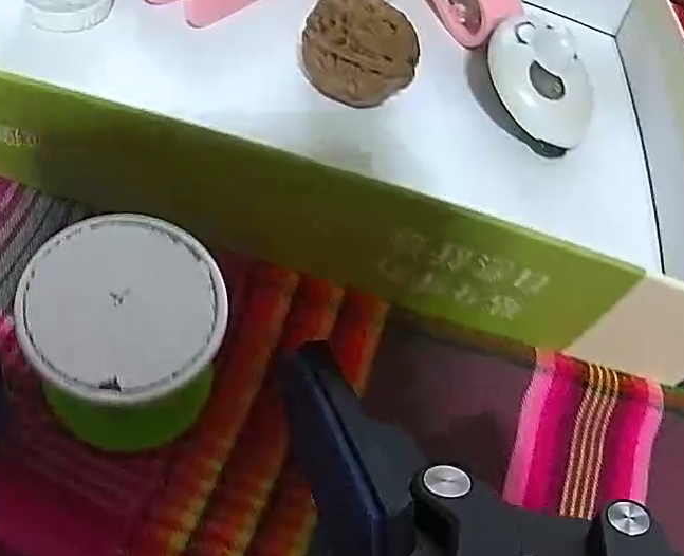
I'm trying to figure out if point [201, 508] or point [649, 241] is closer to the camera. Which?
Closer: point [201, 508]
Point [444, 159] — depth? A rough figure will do.
Close to 172 mm.
Give me the range from the camera to point [396, 88]. A rough figure will do.
Its depth is about 167 mm.
Find the depth of point [238, 531]. A rough figure will do.
About 113 mm from the camera.
What is the depth value of point [62, 75]? A rough figure will do.
About 157 mm from the camera.
Camera distance of point [592, 128]? A rough figure will do.
I'd estimate 195 mm.
what is distance between point [238, 531] and point [201, 508]
A rough figure will do.
Roughly 8 mm.
distance from point [62, 75] to point [649, 241]? A rough figure will do.
Estimated: 173 mm.
